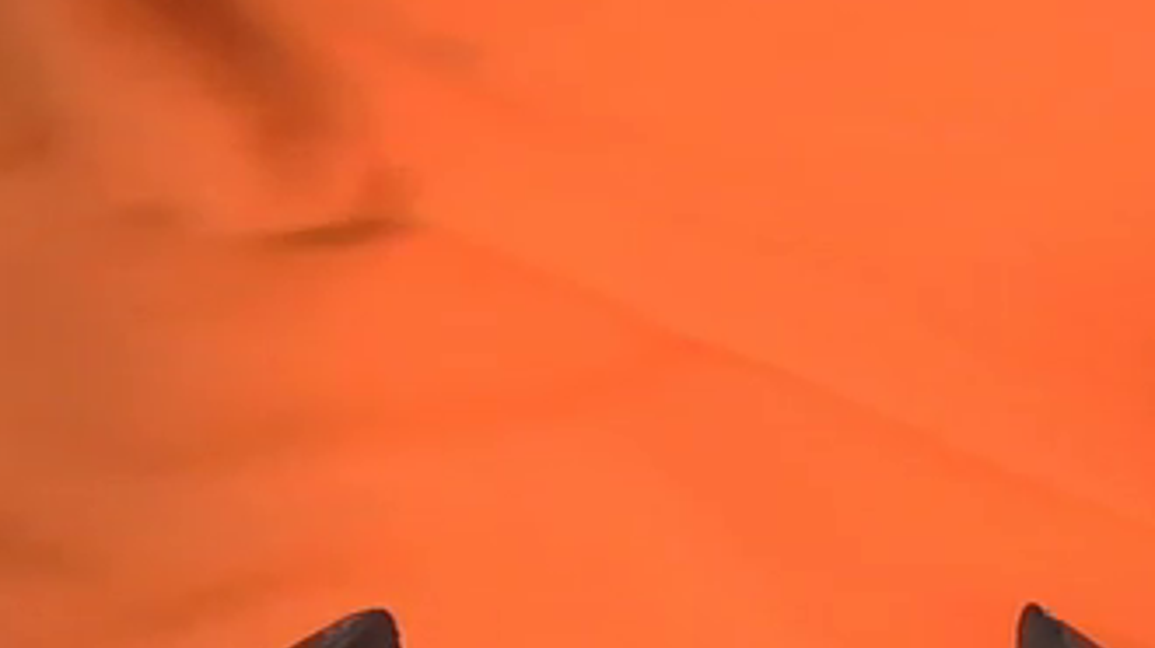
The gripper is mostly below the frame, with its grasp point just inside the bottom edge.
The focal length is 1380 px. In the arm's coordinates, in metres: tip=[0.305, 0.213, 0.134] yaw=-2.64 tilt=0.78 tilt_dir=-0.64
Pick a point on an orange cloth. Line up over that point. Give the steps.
Orange cloth: at (337, 138)
Going straight down, the gripper lands at: (972, 463)
Offset right in the picture: about -0.139 m
Offset up in the picture: about 0.063 m
Picture right, in the arm's axes = (cos(yaw), sin(yaw)) = (cos(-2.64), sin(-2.64)) = (-0.877, -0.481)
Picture up, in the arm's axes = (-sin(yaw), cos(yaw)) = (0.481, -0.877)
Move = offset right * picture right + offset up * picture up = -0.139 * (-0.877, -0.481) + 0.063 * (0.481, -0.877) = (0.152, 0.012) m
Target = tip + move = (0.305, 0.213) + (0.152, 0.012) = (0.457, 0.225) m
Distance to move = sqrt(0.152^2 + 0.012^2) = 0.152 m
Lined up to begin with (within 0.02 m)? 0.152 >= 0.02, so no
